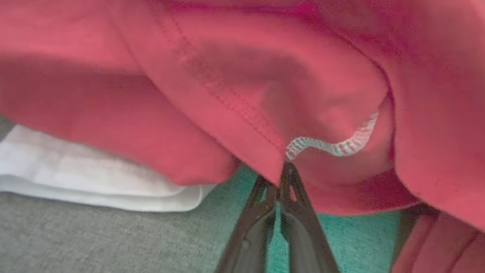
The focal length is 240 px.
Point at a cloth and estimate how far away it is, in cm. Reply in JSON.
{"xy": [42, 166], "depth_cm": 8.7}
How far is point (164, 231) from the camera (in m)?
0.097
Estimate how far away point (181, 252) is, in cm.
9.5
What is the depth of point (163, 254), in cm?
9.2
